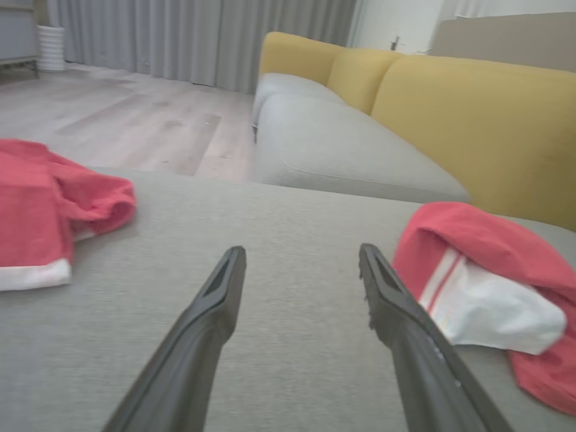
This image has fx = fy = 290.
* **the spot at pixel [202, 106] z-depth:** 2.61 meters
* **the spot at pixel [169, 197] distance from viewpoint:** 0.39 meters
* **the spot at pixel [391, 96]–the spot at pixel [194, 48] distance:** 2.85 meters
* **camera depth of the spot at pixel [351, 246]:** 0.34 meters
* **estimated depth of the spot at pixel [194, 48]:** 3.44 meters
